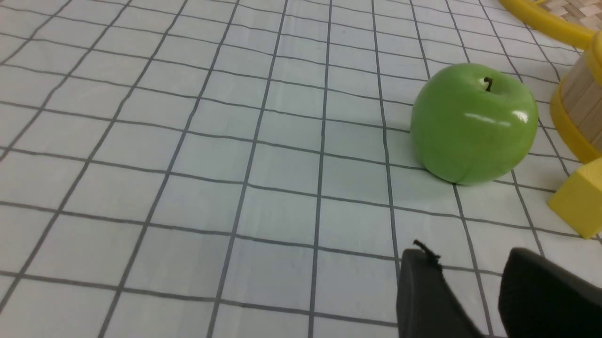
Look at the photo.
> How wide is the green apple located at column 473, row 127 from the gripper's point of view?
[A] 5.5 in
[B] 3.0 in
[B] 3.0 in
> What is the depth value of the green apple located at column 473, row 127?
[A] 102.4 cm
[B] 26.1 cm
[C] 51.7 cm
[B] 26.1 cm
